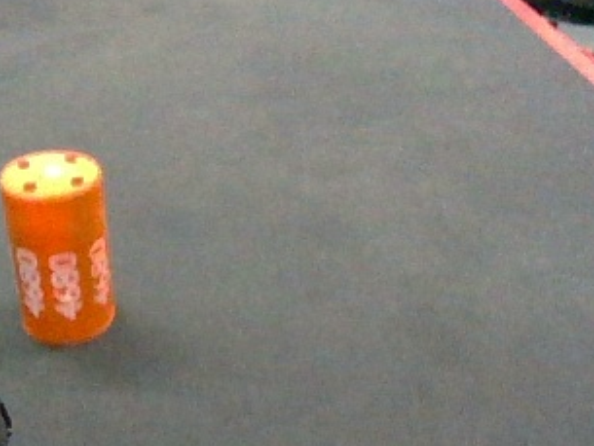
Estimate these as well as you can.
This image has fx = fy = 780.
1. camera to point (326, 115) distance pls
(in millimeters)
664
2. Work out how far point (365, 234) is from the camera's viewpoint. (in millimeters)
480
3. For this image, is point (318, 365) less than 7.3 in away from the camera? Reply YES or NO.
NO
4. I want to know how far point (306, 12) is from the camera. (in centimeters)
96.3
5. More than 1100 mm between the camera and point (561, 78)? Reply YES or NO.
NO
